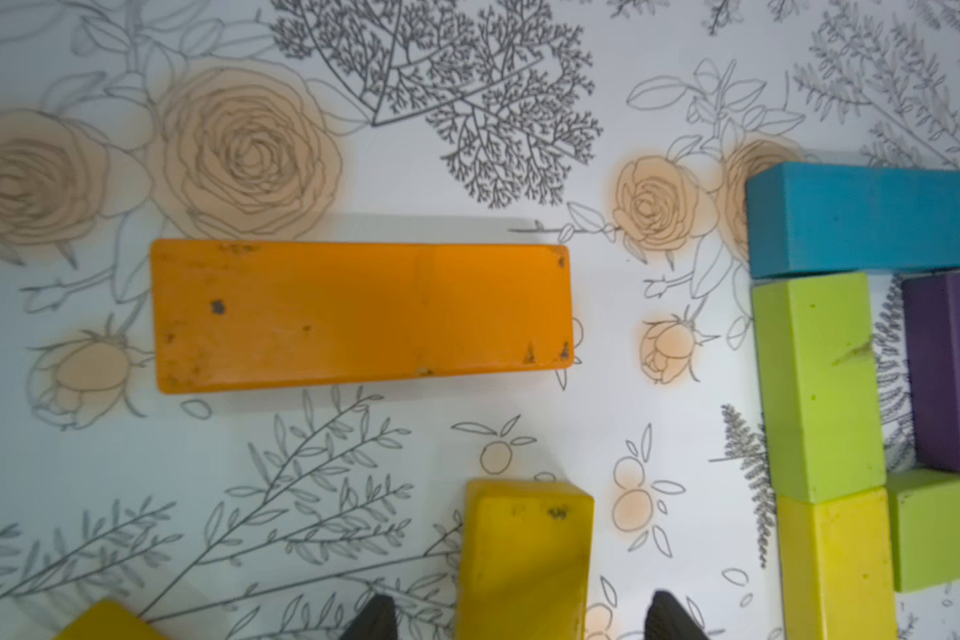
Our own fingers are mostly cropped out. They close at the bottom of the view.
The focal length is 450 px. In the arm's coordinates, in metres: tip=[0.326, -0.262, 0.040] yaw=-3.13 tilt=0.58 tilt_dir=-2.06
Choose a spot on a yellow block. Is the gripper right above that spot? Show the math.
Yellow block: at (521, 564)
Where the gripper would land: (502, 594)
Gap right in the image: about 0.004 m
Gap up in the image: about 0.006 m
Image right, in the arm's axes = (cos(yaw), sin(yaw)) = (cos(-3.13), sin(-3.13)) = (-1.000, -0.012)
Image up, in the arm's axes = (-sin(yaw), cos(yaw)) = (0.012, -1.000)
Move = gap right * image right + gap up * image up = 0.004 * (-1.000, -0.012) + 0.006 * (0.012, -1.000) = (-0.004, -0.006) m
New position = tip + move = (0.326, -0.262) + (-0.004, -0.006) = (0.322, -0.268) m
Length of the move = sqrt((-0.004)^2 + (-0.006)^2) = 0.007 m
Lined up (within 0.02 m)? 0.007 < 0.02, so yes
